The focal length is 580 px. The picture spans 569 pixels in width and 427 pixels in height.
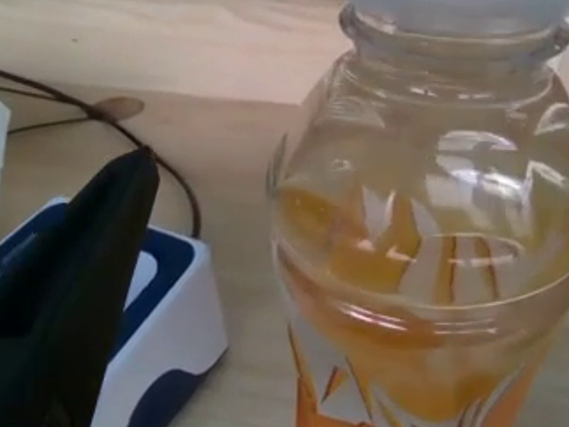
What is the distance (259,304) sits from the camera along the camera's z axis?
31.7 cm

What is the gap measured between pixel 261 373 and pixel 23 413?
216 mm

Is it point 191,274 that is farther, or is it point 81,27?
point 81,27

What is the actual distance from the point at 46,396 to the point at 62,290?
14mm

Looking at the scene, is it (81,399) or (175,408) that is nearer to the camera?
(81,399)

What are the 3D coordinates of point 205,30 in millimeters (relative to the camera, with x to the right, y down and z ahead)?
(-67, -153, 486)

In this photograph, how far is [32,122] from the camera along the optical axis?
510mm

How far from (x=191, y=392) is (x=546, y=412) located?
0.524ft

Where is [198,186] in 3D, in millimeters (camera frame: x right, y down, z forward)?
(-61, -19, 418)

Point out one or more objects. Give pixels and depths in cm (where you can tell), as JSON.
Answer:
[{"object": "bottle", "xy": [441, 276]}, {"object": "scanner", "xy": [88, 311], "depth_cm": 8.9}]

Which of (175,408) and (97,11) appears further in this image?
(97,11)

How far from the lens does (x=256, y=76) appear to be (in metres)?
0.498

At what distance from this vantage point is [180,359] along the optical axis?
0.815 feet

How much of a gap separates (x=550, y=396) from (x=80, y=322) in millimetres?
240

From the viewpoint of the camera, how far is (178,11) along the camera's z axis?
483mm

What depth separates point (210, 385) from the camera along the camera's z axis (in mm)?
278

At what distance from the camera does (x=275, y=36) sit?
0.469 metres

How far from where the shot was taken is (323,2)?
438 mm
